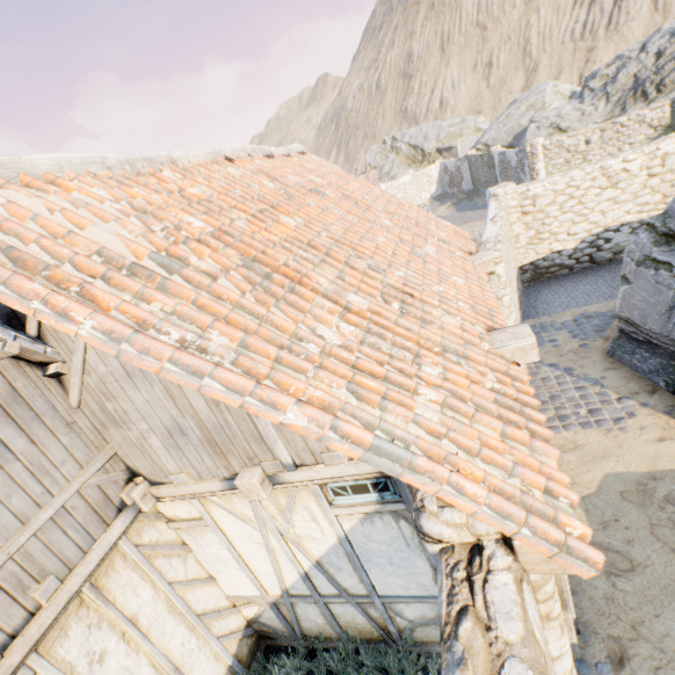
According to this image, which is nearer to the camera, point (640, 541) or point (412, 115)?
point (640, 541)

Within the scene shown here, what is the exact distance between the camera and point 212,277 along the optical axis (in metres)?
2.63

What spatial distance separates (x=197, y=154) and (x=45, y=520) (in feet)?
13.5

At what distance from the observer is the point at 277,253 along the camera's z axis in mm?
3298

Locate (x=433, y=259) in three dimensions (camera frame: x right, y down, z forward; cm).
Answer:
(140, -114, 541)

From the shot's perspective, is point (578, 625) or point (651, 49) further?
point (651, 49)

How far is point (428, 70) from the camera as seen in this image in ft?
201

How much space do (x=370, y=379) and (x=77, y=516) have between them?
114 inches

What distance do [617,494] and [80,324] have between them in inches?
255

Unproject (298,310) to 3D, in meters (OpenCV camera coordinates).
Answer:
(-0.28, -0.20, 2.75)

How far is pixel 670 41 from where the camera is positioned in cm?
2087

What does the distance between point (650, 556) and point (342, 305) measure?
481 cm

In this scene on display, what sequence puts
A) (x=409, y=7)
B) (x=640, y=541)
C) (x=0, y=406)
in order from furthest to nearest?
(x=409, y=7)
(x=640, y=541)
(x=0, y=406)

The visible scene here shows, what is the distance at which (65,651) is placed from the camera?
10.1 ft

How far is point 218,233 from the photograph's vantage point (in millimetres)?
3163

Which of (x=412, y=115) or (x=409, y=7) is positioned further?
(x=409, y=7)

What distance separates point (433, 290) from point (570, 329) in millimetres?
6517

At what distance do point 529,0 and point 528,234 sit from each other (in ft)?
208

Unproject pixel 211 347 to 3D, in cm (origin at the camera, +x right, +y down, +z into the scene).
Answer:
(-68, 5, 202)

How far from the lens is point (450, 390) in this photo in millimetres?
2637

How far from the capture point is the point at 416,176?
1445 inches

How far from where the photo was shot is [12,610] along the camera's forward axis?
8.88 feet

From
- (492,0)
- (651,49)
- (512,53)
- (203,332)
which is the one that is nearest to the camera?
(203,332)
